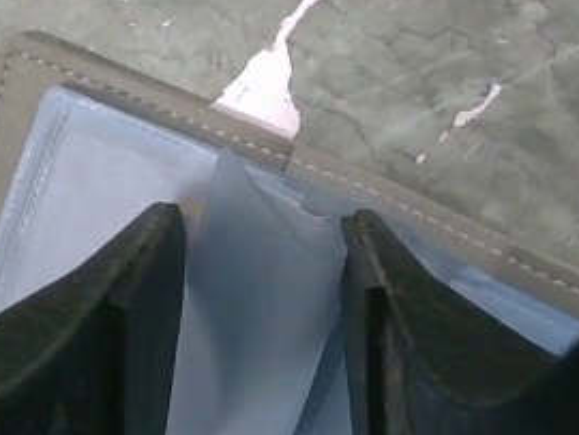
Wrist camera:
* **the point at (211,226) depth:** 0.159 m
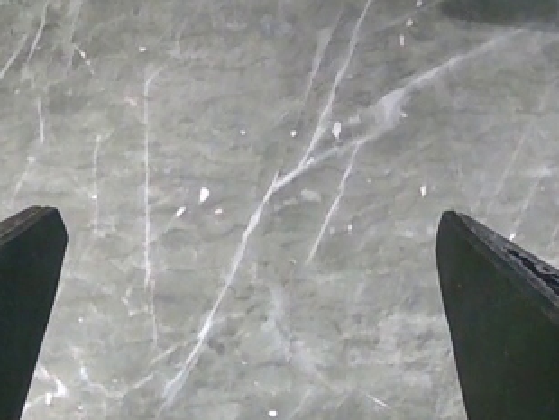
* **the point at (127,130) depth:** 0.317 m
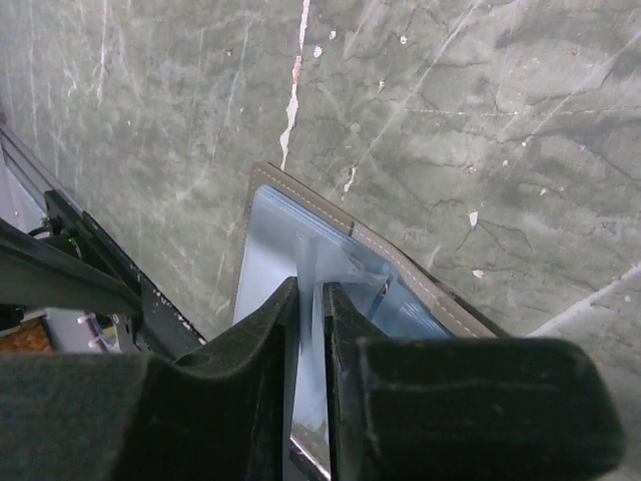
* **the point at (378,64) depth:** 0.128 m
